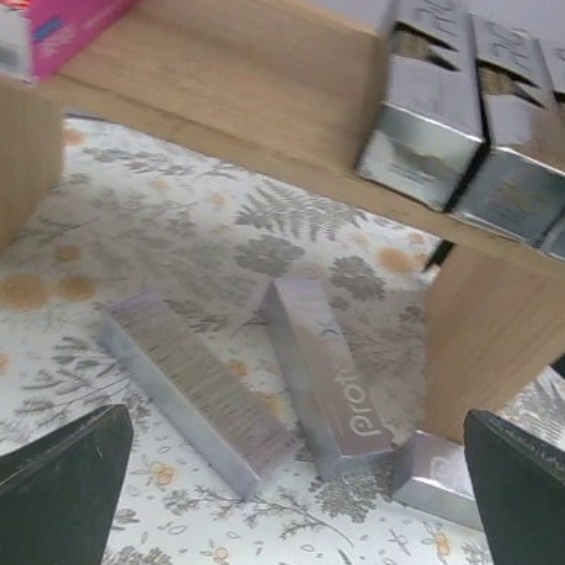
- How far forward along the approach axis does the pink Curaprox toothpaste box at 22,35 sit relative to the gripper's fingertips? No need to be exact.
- 16 centimeters
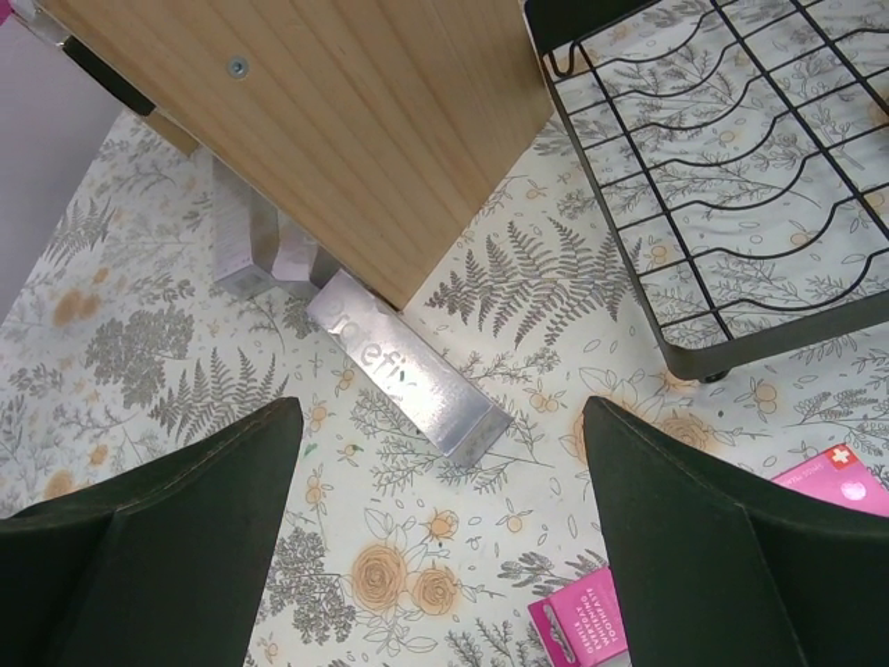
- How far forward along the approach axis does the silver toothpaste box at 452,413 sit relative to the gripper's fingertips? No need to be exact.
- 10 centimeters
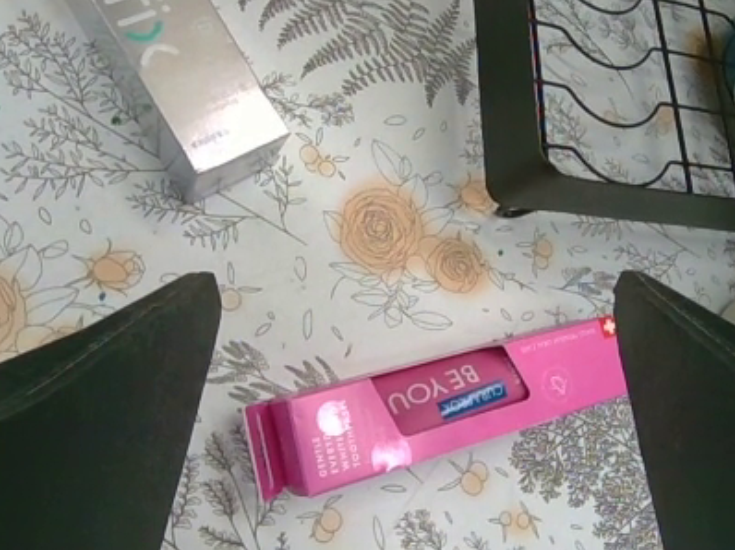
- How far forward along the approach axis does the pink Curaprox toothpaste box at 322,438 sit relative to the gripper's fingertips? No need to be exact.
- 2 centimeters
